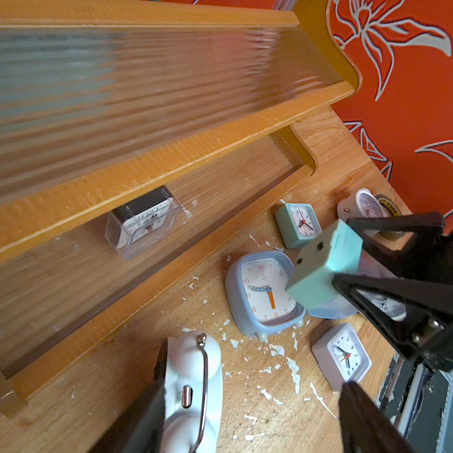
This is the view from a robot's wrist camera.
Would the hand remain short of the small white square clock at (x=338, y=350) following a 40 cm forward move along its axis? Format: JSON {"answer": false}
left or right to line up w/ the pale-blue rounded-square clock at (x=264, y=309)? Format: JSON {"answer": "right"}
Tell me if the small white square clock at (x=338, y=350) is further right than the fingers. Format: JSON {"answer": true}
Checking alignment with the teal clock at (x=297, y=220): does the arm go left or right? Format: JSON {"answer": "right"}
